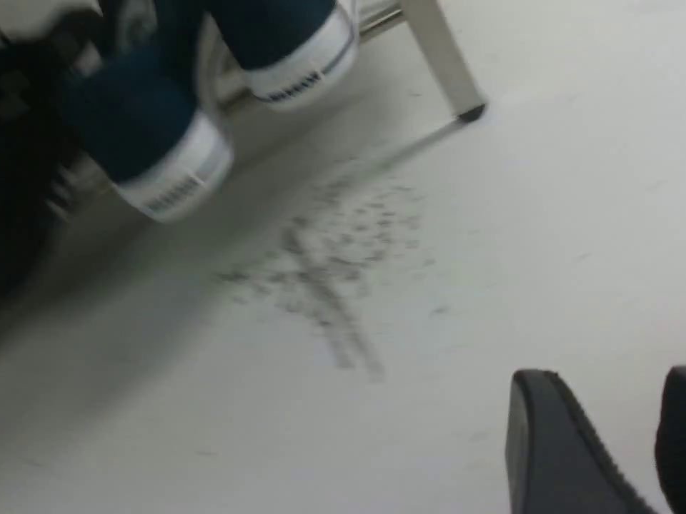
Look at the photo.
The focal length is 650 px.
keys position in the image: not found
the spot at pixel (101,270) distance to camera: 55.7 centimeters
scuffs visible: yes
